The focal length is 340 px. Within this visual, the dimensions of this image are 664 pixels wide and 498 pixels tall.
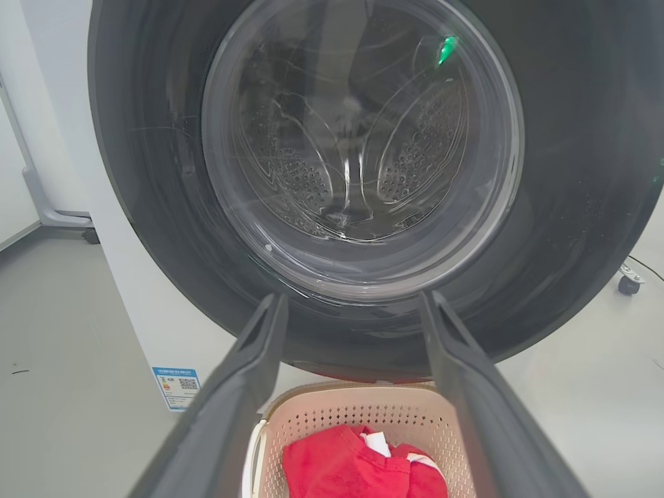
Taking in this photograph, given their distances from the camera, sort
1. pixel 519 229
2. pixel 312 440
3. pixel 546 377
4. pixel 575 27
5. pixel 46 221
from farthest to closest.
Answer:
pixel 46 221, pixel 546 377, pixel 312 440, pixel 519 229, pixel 575 27

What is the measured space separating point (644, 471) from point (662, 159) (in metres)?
0.583

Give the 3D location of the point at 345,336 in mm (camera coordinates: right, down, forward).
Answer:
(17, 103, 387)

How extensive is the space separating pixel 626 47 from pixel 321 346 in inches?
14.27

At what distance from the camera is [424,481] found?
403mm

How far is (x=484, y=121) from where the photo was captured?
1.071 ft

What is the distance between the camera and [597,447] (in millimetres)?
521

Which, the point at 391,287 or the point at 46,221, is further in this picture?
the point at 46,221

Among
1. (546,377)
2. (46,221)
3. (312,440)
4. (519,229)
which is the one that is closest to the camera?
(519,229)

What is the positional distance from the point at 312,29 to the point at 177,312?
0.358m

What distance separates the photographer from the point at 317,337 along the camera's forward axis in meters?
0.389

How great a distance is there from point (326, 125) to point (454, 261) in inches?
8.08

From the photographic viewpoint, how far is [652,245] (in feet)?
3.977

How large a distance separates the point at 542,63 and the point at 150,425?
2.289 feet

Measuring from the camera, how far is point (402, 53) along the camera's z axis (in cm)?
32.0

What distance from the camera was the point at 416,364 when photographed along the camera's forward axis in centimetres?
36.3

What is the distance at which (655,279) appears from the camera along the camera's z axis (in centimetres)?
100.6

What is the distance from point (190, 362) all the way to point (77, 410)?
269mm

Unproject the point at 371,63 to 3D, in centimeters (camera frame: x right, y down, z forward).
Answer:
(3.9, -17.8, 32.9)

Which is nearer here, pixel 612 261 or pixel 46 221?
pixel 612 261

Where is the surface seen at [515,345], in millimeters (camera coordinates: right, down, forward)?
(177, 93, 309)

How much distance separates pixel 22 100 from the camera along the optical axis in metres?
0.776

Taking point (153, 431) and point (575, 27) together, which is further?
point (153, 431)
